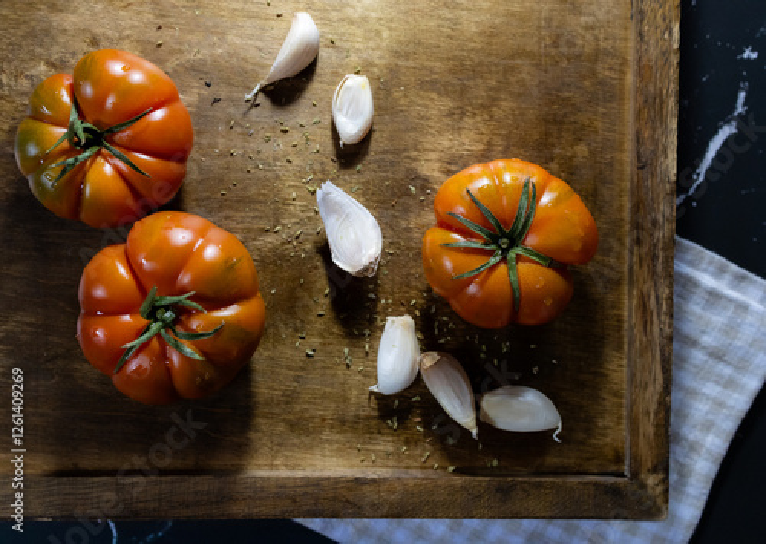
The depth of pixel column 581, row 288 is 44cm.
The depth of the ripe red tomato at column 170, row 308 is 38cm.
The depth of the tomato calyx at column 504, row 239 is 39cm.
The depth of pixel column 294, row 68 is 43cm.
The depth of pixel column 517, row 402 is 43cm.
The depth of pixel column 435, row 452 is 43cm.
